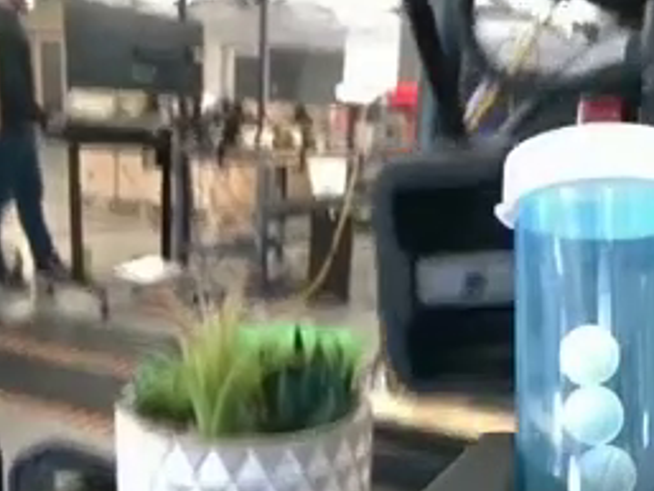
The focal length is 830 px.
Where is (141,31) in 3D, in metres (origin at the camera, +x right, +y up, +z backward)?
(-0.825, 0.988, -4.285)

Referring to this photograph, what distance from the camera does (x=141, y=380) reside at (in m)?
0.45

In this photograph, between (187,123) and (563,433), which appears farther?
(187,123)

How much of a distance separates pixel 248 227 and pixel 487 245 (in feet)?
14.39

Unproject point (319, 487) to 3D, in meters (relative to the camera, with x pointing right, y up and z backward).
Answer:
(-0.003, -0.120, -0.412)

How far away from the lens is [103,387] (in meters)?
3.36

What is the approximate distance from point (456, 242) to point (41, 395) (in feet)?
10.71

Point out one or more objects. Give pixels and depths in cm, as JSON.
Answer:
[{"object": "white cap", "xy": [604, 166], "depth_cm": 9.1}]

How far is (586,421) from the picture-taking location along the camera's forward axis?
0.287ft

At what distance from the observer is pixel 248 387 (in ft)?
1.37

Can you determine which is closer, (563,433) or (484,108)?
(563,433)

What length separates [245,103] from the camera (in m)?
4.45

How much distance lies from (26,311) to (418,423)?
3.89 meters

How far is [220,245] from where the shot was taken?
4.59 m

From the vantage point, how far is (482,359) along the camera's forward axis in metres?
0.20

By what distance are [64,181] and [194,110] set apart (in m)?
0.80

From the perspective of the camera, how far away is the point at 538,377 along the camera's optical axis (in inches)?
3.68

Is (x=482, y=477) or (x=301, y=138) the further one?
(x=301, y=138)
